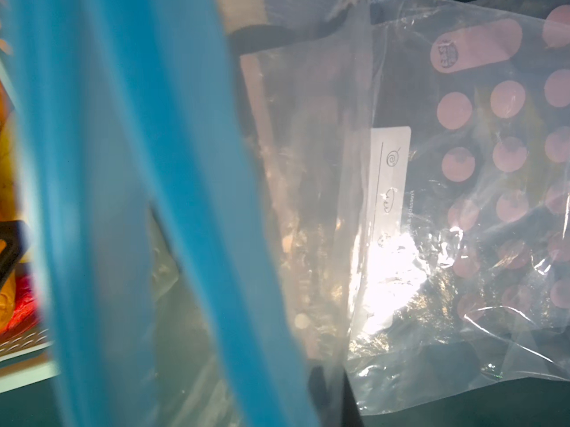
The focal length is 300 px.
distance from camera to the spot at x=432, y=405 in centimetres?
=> 27.6
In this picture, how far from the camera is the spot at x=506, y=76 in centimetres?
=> 19.3
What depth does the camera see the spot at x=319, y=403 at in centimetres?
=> 7.7
